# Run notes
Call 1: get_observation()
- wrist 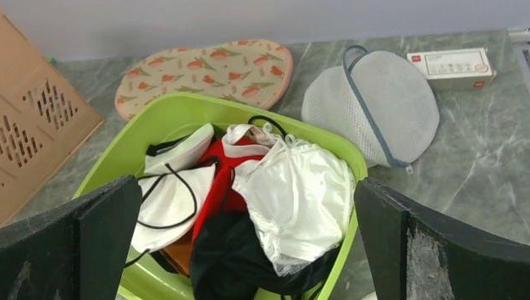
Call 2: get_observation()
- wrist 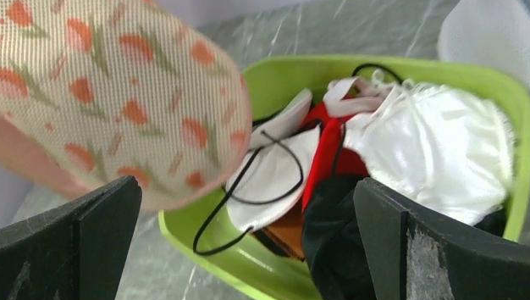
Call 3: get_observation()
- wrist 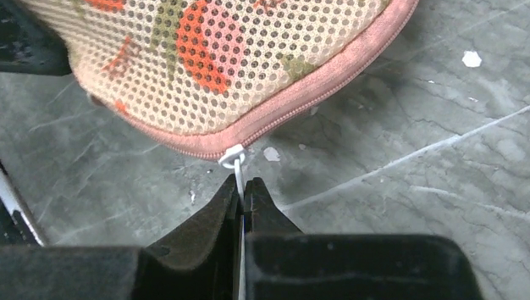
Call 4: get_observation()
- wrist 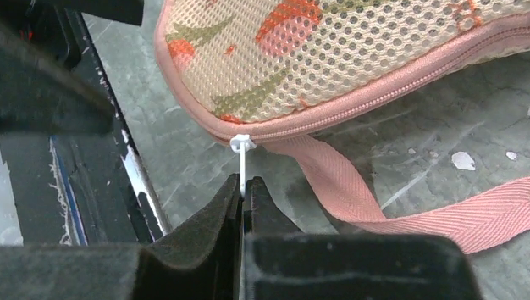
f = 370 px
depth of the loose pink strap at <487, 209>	128 millimeters
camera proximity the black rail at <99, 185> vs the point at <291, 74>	The point at <291, 74>
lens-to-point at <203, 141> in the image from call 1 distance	511 millimeters
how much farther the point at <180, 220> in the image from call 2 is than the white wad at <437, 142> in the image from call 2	87 millimeters
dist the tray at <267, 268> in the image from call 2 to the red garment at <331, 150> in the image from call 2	168 millimeters
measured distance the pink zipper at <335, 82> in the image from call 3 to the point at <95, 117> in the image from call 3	154 millimeters
